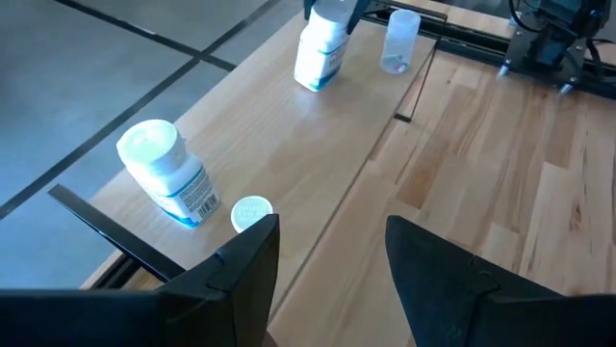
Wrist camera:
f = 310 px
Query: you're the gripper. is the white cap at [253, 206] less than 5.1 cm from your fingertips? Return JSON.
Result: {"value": false}
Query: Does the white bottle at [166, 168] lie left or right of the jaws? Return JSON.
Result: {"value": "left"}
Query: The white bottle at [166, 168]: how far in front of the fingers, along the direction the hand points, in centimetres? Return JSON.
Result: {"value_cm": 9}
